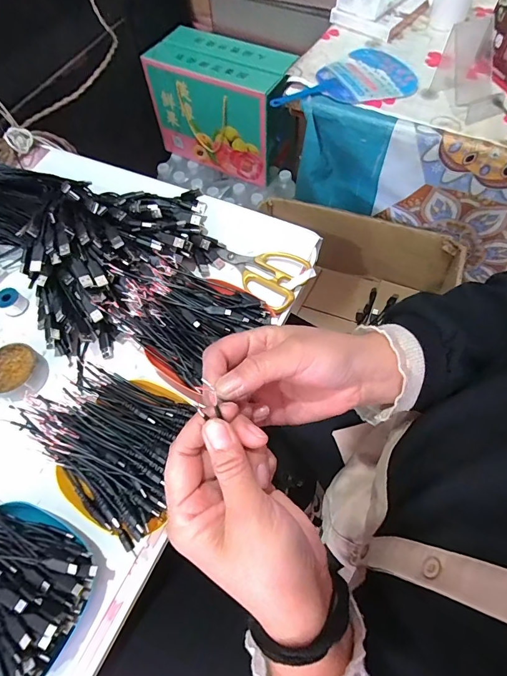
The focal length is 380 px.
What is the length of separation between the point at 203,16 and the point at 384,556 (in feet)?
3.802

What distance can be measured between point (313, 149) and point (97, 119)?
484 mm

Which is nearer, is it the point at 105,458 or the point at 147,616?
the point at 105,458

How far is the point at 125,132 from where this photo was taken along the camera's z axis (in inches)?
35.30

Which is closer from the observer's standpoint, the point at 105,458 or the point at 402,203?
the point at 105,458

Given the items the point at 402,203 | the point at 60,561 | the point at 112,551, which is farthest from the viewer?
the point at 402,203

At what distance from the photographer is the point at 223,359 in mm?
261

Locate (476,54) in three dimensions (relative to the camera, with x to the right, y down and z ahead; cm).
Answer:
(38.1, -48.4, 64.3)

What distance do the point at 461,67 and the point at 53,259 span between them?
74.1 cm

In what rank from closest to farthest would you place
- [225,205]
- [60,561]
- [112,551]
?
[60,561]
[112,551]
[225,205]

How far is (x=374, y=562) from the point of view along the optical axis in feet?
0.905

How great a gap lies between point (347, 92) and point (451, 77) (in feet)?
0.605

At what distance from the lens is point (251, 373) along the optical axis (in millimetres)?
239

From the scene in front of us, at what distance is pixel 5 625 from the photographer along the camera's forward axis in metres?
0.298

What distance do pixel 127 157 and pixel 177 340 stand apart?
716 mm

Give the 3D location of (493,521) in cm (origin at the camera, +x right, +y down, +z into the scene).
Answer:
(13.4, 10.2, 21.1)

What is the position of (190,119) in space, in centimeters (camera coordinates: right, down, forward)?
(-15.4, -52.9, 90.8)

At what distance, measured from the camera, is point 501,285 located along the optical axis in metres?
0.342

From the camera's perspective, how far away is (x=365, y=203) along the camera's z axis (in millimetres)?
779

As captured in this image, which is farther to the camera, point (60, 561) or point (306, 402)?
point (60, 561)

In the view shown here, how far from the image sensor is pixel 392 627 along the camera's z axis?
0.742 ft

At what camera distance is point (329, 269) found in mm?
927

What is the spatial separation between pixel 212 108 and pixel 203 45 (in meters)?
0.141
